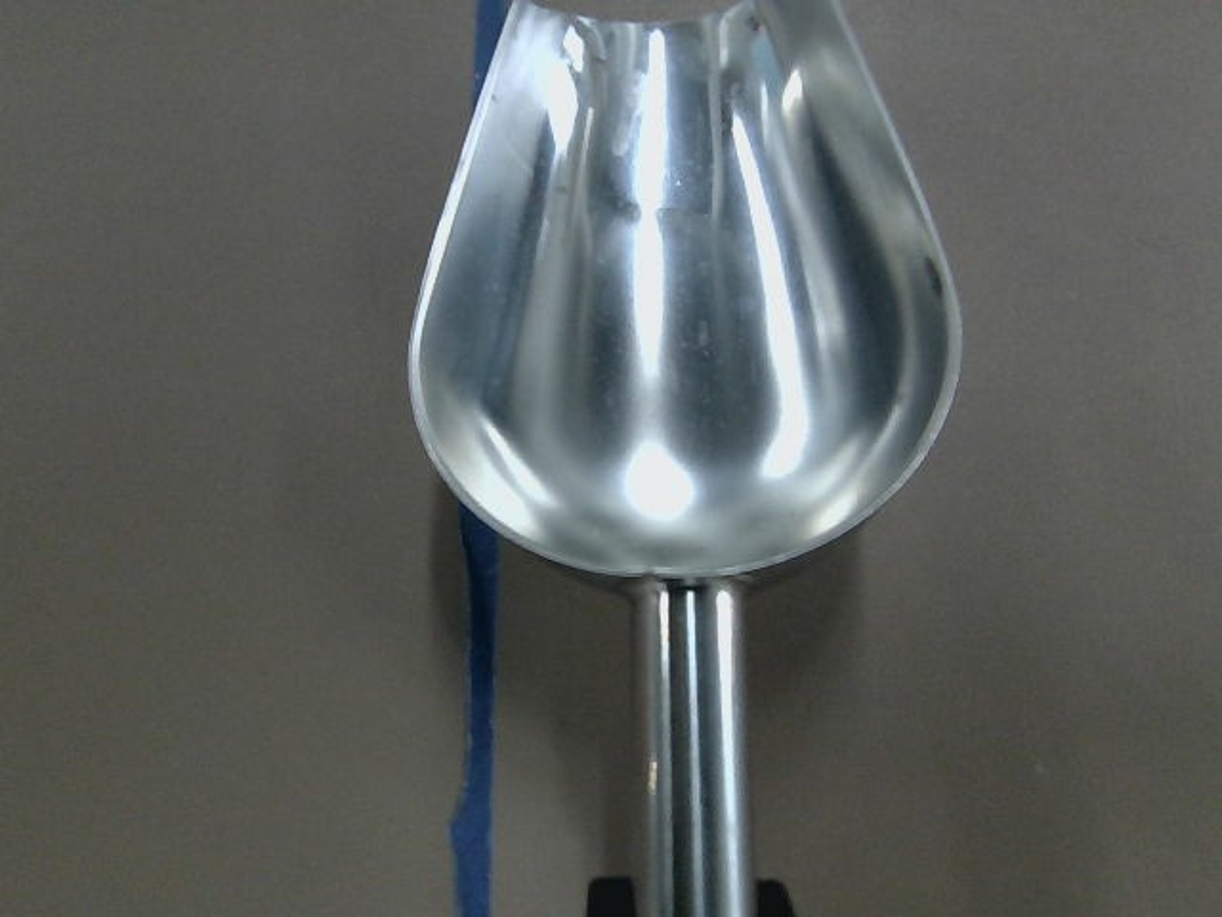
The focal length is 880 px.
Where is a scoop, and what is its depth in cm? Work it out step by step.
Pixel: (684, 358)
Edge pixels: (410, 351), (881, 502)
Apparent size = √((881 - 410)² + (502 - 351)²) = 495 px
True size ≈ 9.6 cm
Depth = focal length · true size / apparent size = 880 · 9.6 / 495 = 17.1 cm
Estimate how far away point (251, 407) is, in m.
0.216
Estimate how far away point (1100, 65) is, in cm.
21.8
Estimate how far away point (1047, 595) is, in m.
0.198
